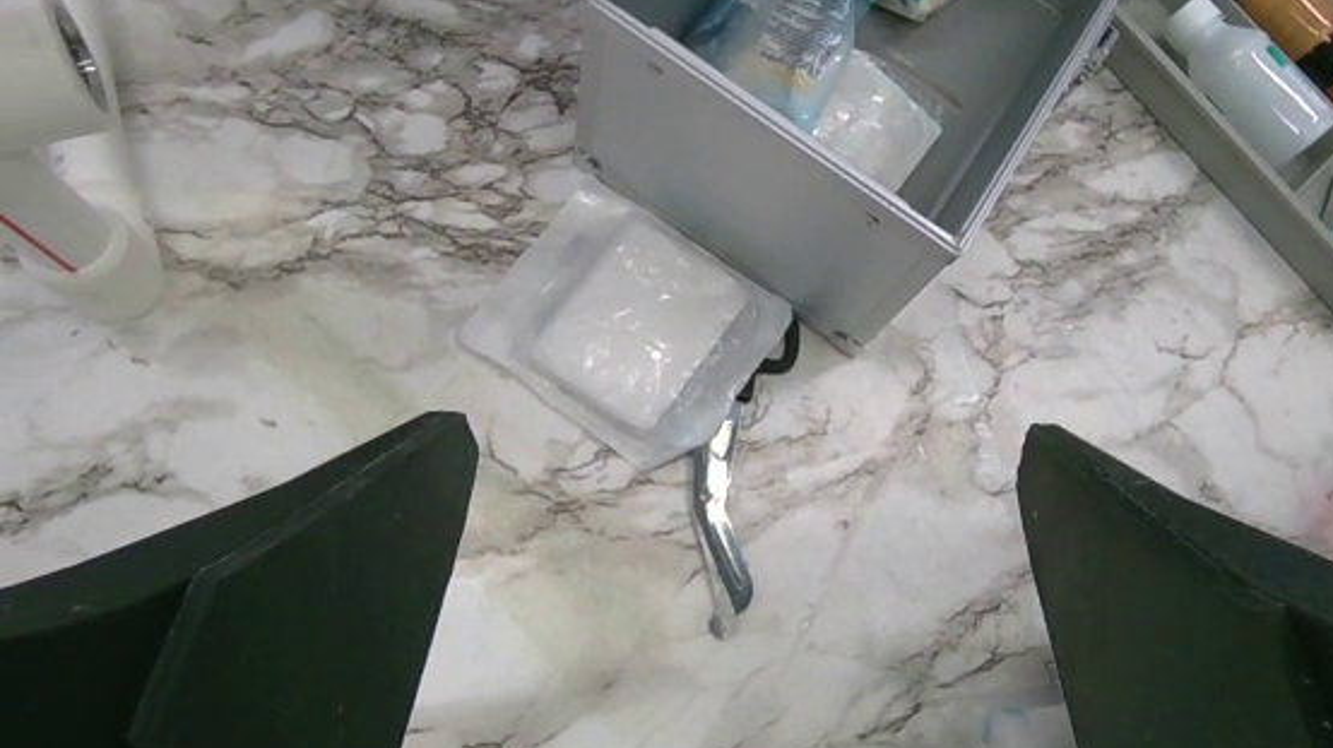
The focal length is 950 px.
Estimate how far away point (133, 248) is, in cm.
33.6
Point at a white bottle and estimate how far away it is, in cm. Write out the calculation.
Pixel: (1237, 66)
Edge pixels: (1184, 7), (1311, 146)
Span in pixels = sqrt((1311 - 1184)^2 + (146 - 7)^2) = 188 px
Actual span: about 9.9 cm
Distance = focal length * actual span / span in pixels = 950 * 9.9 / 188 = 50.0 cm
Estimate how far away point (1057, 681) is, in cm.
40.3
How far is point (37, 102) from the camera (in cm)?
23.5
